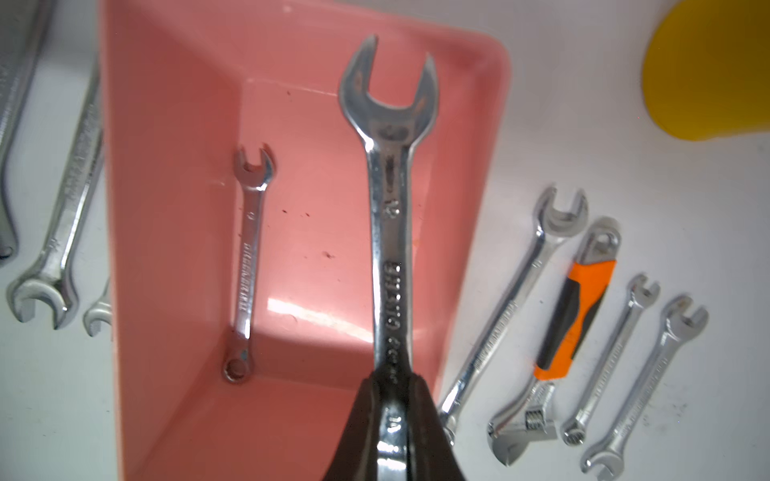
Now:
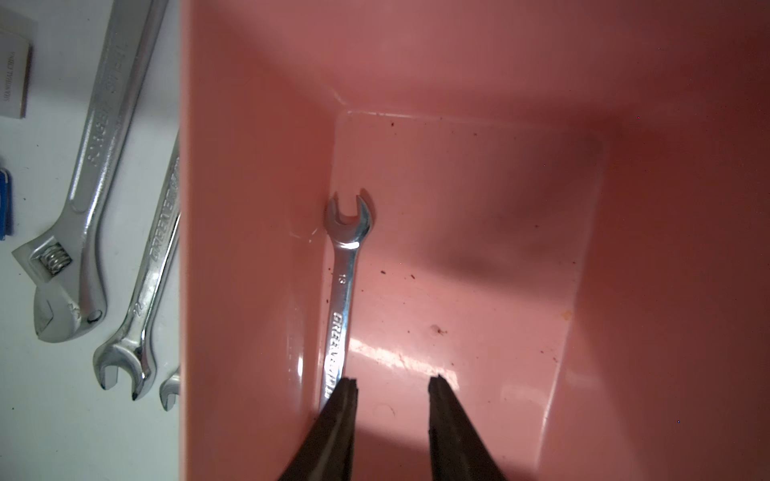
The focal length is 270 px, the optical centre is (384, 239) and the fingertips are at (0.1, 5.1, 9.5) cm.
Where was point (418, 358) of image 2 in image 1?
[313, 277]
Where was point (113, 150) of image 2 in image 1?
[16, 91]
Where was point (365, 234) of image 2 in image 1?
[268, 180]
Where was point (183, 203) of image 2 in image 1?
[106, 153]
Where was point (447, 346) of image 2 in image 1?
[335, 267]
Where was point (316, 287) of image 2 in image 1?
[229, 224]
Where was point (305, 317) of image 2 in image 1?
[221, 248]
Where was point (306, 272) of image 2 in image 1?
[221, 211]
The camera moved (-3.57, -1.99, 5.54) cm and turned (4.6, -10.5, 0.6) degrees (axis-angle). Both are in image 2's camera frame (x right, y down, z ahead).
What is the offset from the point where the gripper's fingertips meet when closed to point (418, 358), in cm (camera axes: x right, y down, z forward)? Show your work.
Match in image 1: (313, 277)
Lens distortion: small, but non-square pixels can throw off triangulation
Depth by eye ≈ 15.7 cm
Right of the camera ≈ 2.0 cm
Down from the camera ≈ 6.4 cm
Offset = (right, down, depth) - fingertips = (2.0, 6.4, 15.7) - (0.1, 5.1, 9.5) = (1.9, 1.3, 6.2) cm
Between the fingers? no
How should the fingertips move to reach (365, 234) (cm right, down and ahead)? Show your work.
Match in image 1: (268, 180)
Lens distortion: small
With the camera's turn undone = (268, 180) rotated by (-4.6, 10.5, -0.6) degrees = (324, 206)
Disparity in x = 324 - 365 = -41 px
Pixels from centre = 324 - 384 = -60 px
Depth = (focal length × move right - pixels from centre × move ahead) / disparity = (270 × (-3.57) - (-60) × 5.54) / (-41) = (-963.9 - (-332.4)) / (-41) = -631.5 / (-41) = 15.4 cm
Right of the camera = (x - centre x) × depth / focal length = (365 - 384) × 15.4 / 270 = -1.1 cm
Down from the camera = (y - centre y) × depth / focal length = (234 - 239) × 15.4 / 270 = -0.3 cm
Offset = (right, down, depth) - fingertips = (-1.1, -0.3, 15.4) - (0.1, 5.1, 9.5) = (-1.2, -5.4, 5.9) cm
Between the fingers? no
